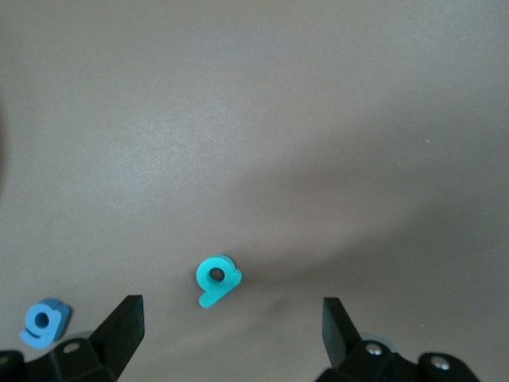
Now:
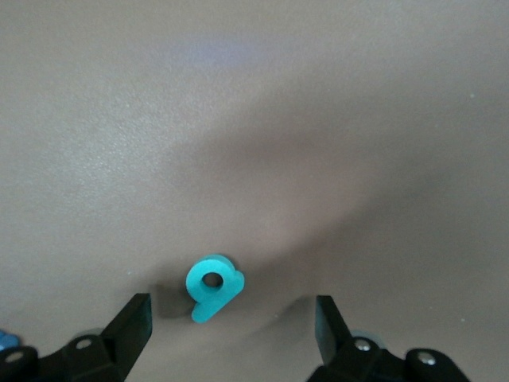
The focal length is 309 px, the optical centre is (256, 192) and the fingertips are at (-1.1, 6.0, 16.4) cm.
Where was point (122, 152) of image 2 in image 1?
[156, 172]
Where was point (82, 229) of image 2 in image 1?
[123, 228]
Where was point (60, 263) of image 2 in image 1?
[105, 253]
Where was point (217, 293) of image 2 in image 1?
[219, 285]
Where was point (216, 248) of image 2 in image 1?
[222, 249]
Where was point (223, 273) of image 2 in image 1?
[225, 269]
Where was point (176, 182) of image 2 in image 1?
[194, 197]
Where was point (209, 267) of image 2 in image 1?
[215, 263]
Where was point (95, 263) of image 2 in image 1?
[130, 255]
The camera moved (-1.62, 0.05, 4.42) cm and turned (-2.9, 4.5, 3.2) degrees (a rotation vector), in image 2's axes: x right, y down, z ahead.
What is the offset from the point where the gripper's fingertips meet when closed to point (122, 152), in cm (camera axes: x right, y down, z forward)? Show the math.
In image 1: (156, 172)
Lens distortion: small
With the camera's turn undone = (156, 172) rotated by (2.9, -4.5, -3.2) degrees = (126, 162)
Parallax in y = 162 − 152 = 10 px
Pixels from centre = 162 − 192 = -30 px
Depth = (focal length × move down − pixels from centre × move ahead) ÷ parallax = (309 × 0.05 − (-30) × 4.42) ÷ 10 = (15.45 − (-132.6)) ÷ 10 = 148.05 ÷ 10 = 14.8 cm
Right of the camera = (x − centre x) × depth ÷ focal length = (122 − 256) × 14.8 ÷ 309 = -6.4 cm
Down from the camera = (y − centre y) × depth ÷ focal length = (152 − 192) × 14.8 ÷ 309 = -1.9 cm
Offset = (right, down, depth) − fingertips = (-6.4, -1.9, 14.8) − (-1.1, 6.0, 16.4) = (-5.3, -7.9, -1.6) cm
Would the fingertips close on that exact spot? no
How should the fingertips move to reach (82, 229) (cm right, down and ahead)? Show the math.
In image 1: (123, 228)
Lens distortion: small
With the camera's turn undone = (123, 228) rotated by (2.9, -4.5, -3.2) degrees = (96, 222)
Parallax in x = 96 − 82 = 14 px
Pixels from centre = 96 − 256 = -160 px
Depth = (focal length × move right − pixels from centre × move ahead) ÷ parallax = (309 × (-1.62) − (-160) × 4.42) ÷ 14 = (-500.58 − (-707.2)) ÷ 14 = 206.62 ÷ 14 = 14.8 cm
Right of the camera = (x − centre x) × depth ÷ focal length = (82 − 256) × 14.8 ÷ 309 = -8.3 cm
Down from the camera = (y − centre y) × depth ÷ focal length = (229 − 192) × 14.8 ÷ 309 = 1.8 cm
Offset = (right, down, depth) − fingertips = (-8.3, 1.8, 14.8) − (-1.1, 6.0, 16.4) = (-7.2, -4.2, -1.6) cm
Would the fingertips close on that exact spot? no
